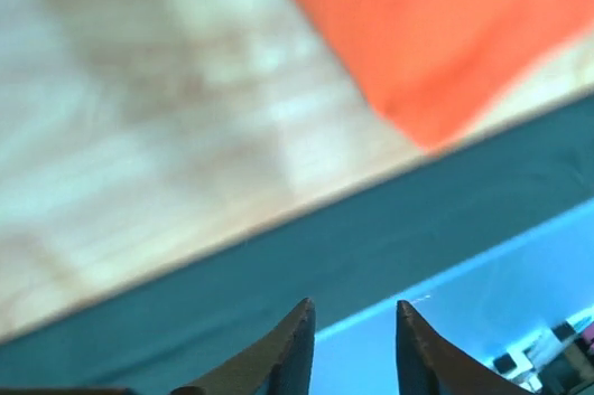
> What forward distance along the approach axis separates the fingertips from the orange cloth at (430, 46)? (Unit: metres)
Roughly 0.064 metres
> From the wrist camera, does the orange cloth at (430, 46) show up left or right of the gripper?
Right
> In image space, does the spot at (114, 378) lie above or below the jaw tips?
Below
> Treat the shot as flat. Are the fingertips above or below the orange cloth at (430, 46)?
Below
